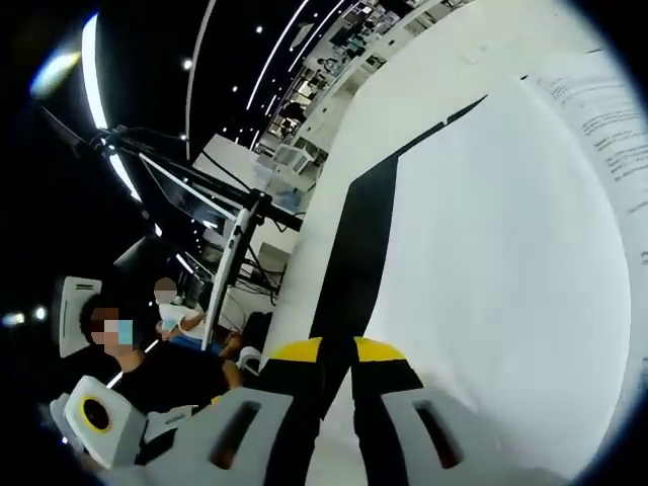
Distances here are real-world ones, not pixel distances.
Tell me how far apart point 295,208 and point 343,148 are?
3387mm

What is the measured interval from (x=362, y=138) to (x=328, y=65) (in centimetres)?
561.0

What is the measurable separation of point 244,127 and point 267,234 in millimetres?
4139

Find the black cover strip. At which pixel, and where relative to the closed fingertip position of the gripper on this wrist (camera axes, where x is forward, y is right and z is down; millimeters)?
[366, 224], offset (122, 35, -90)

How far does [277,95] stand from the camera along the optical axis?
14.024 ft

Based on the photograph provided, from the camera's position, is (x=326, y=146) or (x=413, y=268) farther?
(x=326, y=146)

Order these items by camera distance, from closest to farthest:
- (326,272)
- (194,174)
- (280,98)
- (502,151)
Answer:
(502,151) → (326,272) → (194,174) → (280,98)

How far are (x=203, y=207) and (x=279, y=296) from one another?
237 mm

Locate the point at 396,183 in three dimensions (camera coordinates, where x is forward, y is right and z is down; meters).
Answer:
(0.224, 0.071, -0.072)

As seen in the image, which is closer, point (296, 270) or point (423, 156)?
point (423, 156)

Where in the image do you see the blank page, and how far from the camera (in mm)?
[486, 253], 104 mm

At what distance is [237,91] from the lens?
3.474 m

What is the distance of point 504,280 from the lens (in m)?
0.087

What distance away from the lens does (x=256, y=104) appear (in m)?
4.262

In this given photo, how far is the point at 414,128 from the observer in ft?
0.781

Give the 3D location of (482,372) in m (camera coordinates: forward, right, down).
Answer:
(0.075, 0.076, 0.063)

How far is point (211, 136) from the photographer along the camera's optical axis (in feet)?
12.543

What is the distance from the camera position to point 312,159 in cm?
281.8

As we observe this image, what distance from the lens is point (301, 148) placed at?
2842mm
